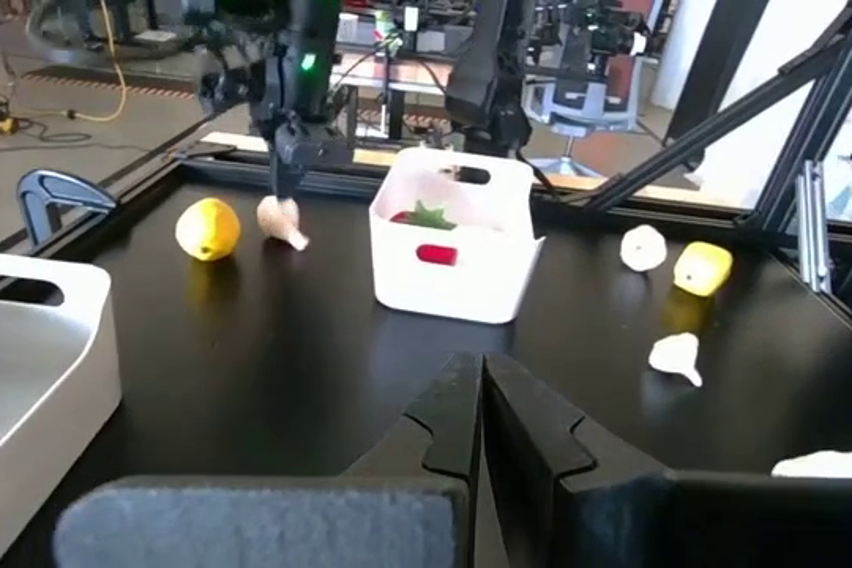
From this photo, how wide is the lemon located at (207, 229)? 5.3 cm
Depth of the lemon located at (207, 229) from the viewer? 43.9 cm
